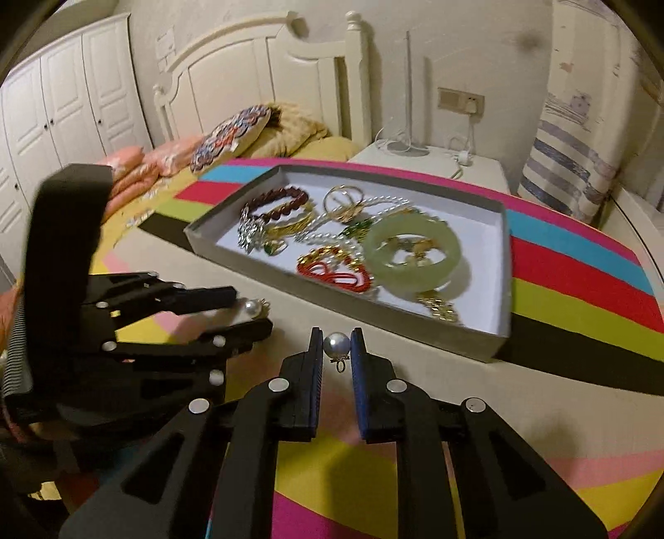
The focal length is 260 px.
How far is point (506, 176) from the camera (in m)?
0.78
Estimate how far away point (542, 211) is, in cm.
25.8
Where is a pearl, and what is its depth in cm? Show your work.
Location: (337, 343)
Edge pixels: (336, 332), (336, 360)
Apparent size = 360 − 332 = 28 px
Real size ≈ 1.4 cm
Depth = focal length × real size / apparent size = 260 × 1.4 / 28 = 13.0 cm
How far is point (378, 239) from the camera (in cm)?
19.7
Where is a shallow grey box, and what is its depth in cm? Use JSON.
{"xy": [471, 343], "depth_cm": 13.3}
